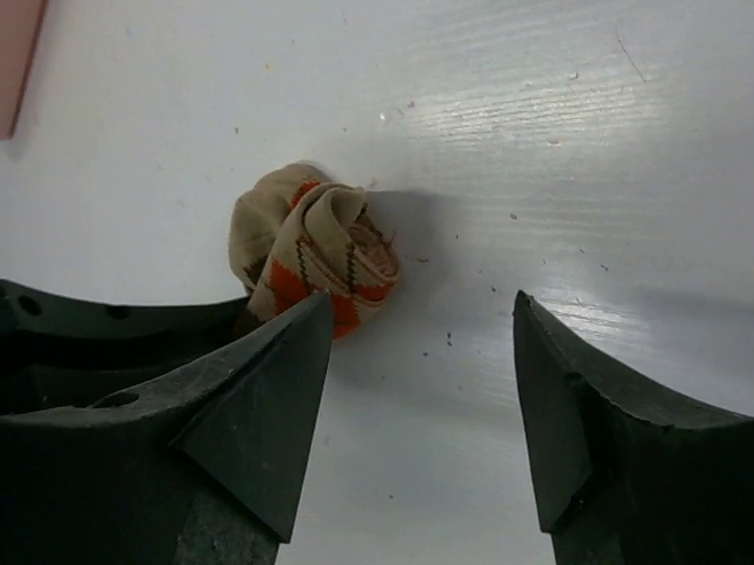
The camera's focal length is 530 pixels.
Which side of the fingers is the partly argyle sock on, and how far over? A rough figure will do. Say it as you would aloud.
left by five centimetres
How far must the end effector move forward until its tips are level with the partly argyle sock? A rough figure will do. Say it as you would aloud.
five centimetres
